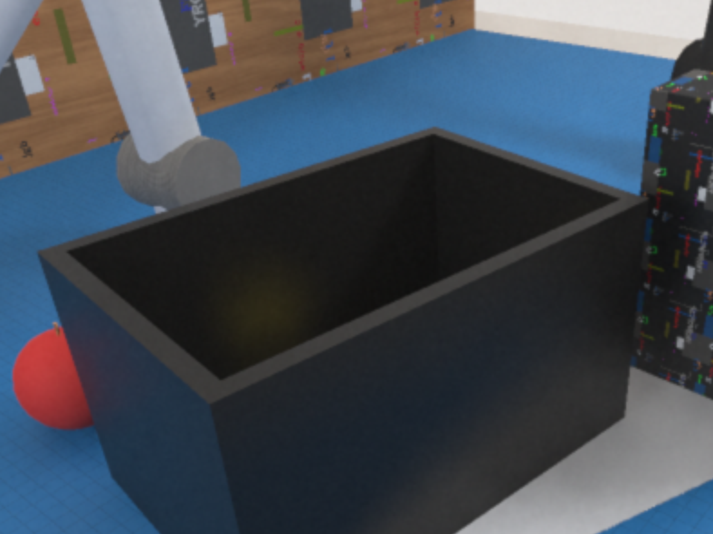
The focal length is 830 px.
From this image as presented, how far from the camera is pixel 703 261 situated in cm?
55.3

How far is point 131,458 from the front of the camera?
1.665 ft

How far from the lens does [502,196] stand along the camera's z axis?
593 mm

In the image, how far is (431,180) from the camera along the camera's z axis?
649mm

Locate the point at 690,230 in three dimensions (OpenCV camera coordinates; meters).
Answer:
(0.228, -0.026, 0.552)

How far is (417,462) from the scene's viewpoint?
44.9cm

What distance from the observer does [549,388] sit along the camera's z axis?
1.656ft

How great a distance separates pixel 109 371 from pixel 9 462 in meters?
0.189

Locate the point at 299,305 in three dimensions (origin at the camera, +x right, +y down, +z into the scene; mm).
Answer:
(-41, 28, 610)

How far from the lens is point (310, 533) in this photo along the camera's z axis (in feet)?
1.363

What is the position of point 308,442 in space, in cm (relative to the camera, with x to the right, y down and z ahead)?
(-2.3, 8.3, 39.4)

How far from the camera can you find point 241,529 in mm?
386

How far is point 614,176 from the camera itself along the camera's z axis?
3.218 ft
